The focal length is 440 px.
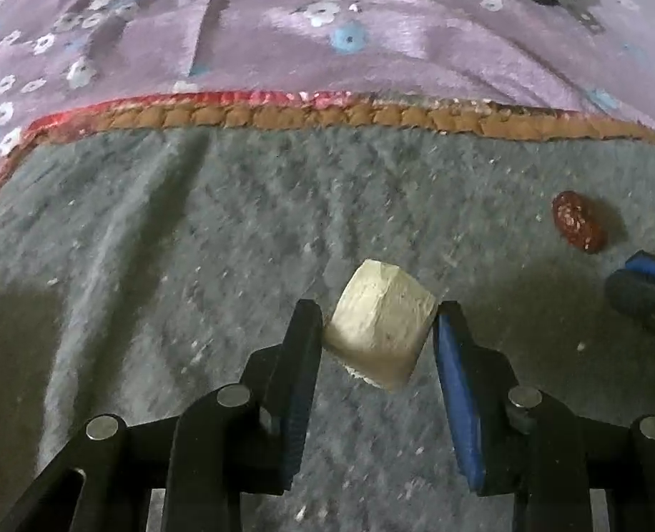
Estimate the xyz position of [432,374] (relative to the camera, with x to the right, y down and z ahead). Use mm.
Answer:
(37, 40, 155)

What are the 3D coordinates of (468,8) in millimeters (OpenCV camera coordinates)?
(98, -183, 265)

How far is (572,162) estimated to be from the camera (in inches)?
7.61

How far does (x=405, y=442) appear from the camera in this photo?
0.472ft

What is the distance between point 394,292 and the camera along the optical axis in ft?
0.371

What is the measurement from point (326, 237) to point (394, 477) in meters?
0.096

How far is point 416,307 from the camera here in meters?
0.114

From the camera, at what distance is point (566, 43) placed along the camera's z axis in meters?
0.252

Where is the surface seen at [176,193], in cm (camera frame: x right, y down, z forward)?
(-6.7, -3.0, 18.4)

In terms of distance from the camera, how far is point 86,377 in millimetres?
149

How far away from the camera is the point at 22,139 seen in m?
0.201

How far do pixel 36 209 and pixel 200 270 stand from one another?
9.7 centimetres

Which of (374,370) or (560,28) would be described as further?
(560,28)

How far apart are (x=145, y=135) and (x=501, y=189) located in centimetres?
17.2

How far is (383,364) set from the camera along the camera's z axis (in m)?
0.111

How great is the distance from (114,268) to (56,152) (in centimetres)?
8.3

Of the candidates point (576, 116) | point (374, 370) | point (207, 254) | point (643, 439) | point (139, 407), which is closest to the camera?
point (643, 439)

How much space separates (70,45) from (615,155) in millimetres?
358

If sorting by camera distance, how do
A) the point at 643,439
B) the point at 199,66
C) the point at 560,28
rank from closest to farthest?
the point at 643,439, the point at 199,66, the point at 560,28

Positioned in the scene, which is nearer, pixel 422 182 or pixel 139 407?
pixel 139 407

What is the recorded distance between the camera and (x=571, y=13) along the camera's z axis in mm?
272

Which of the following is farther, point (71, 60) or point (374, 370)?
point (71, 60)

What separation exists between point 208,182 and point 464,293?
118 mm
